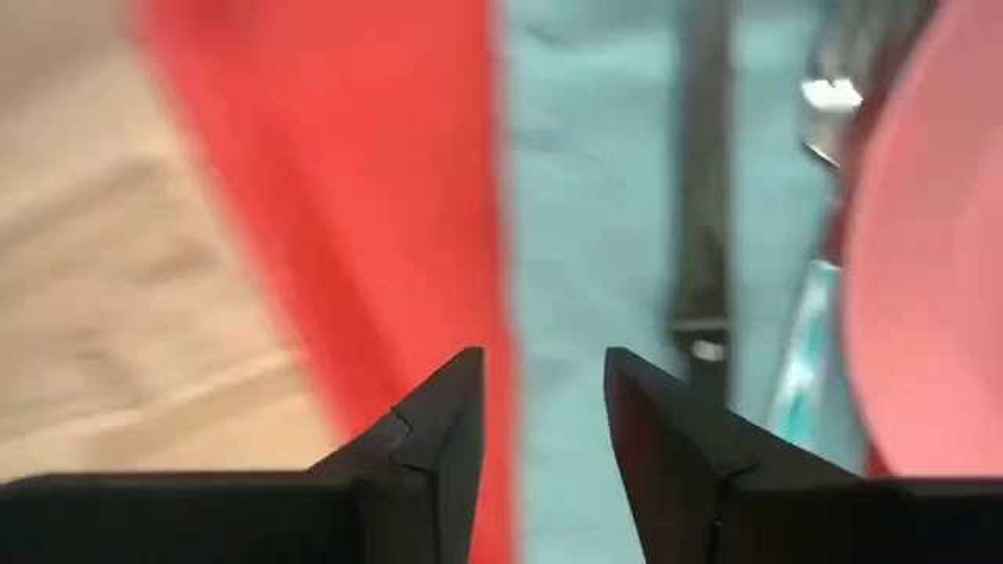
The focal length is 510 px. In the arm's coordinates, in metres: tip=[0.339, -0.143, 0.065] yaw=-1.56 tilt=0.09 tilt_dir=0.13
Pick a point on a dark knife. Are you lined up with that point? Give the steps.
Dark knife: at (706, 174)
Going straight down, the gripper lands at: (537, 287)
Gap right in the picture ≈ 0.053 m
Gap up in the picture ≈ 0.039 m
Picture right, in the arm's axes = (cos(yaw), sin(yaw)) = (cos(-1.56), sin(-1.56)) = (0.011, -1.000)
Picture up, in the arm's axes = (-sin(yaw), cos(yaw)) = (1.000, 0.011)
Move = gap right * picture right + gap up * picture up = 0.053 * (0.011, -1.000) + 0.039 * (1.000, 0.011) = (0.040, -0.053) m
Goal = tip + move = (0.339, -0.143) + (0.040, -0.053) = (0.379, -0.196) m
Length of the move = sqrt(0.040^2 + (-0.053)^2) = 0.066 m
Lined up (within 0.02 m)? 0.066 >= 0.02, so no
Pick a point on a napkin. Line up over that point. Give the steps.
Napkin: at (588, 188)
Going straight down, the gripper lands at: (537, 287)
Gap right in the picture ≈ 0.016 m
Gap up in the picture ≈ 0.034 m
Picture right, in the arm's axes = (cos(yaw), sin(yaw)) = (cos(-1.56), sin(-1.56)) = (0.011, -1.000)
Picture up, in the arm's axes = (-sin(yaw), cos(yaw)) = (1.000, 0.011)
Move = gap right * picture right + gap up * picture up = 0.016 * (0.011, -1.000) + 0.034 * (1.000, 0.011) = (0.034, -0.016) m
Goal = tip + move = (0.339, -0.143) + (0.034, -0.016) = (0.373, -0.159) m
Length of the move = sqrt(0.034^2 + (-0.016)^2) = 0.038 m
Already lined up (within 0.02 m)? 0.038 >= 0.02, so no
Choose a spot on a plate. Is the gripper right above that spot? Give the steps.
Plate: at (941, 235)
Going straight down, the gripper lands at: (537, 287)
Gap right in the picture ≈ 0.122 m
Gap up in the picture ≈ 0.021 m
Picture right, in the arm's axes = (cos(yaw), sin(yaw)) = (cos(-1.56), sin(-1.56)) = (0.011, -1.000)
Picture up, in the arm's axes = (-sin(yaw), cos(yaw)) = (1.000, 0.011)
Move = gap right * picture right + gap up * picture up = 0.122 * (0.011, -1.000) + 0.021 * (1.000, 0.011) = (0.022, -0.122) m
Goal = tip + move = (0.339, -0.143) + (0.022, -0.122) = (0.361, -0.265) m
Length of the move = sqrt(0.022^2 + (-0.122)^2) = 0.124 m
Lined up (within 0.02 m)? 0.124 >= 0.02, so no
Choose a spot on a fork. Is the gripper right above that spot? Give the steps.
Fork: at (831, 94)
Going straight down, the gripper lands at: (537, 287)
Gap right in the picture ≈ 0.086 m
Gap up in the picture ≈ 0.062 m
Picture right, in the arm's axes = (cos(yaw), sin(yaw)) = (cos(-1.56), sin(-1.56)) = (0.011, -1.000)
Picture up, in the arm's axes = (-sin(yaw), cos(yaw)) = (1.000, 0.011)
Move = gap right * picture right + gap up * picture up = 0.086 * (0.011, -1.000) + 0.062 * (1.000, 0.011) = (0.063, -0.085) m
Goal = tip + move = (0.339, -0.143) + (0.063, -0.085) = (0.402, -0.228) m
Length of the move = sqrt(0.063^2 + (-0.085)^2) = 0.106 m
Lined up (within 0.02 m)? 0.106 >= 0.02, so no
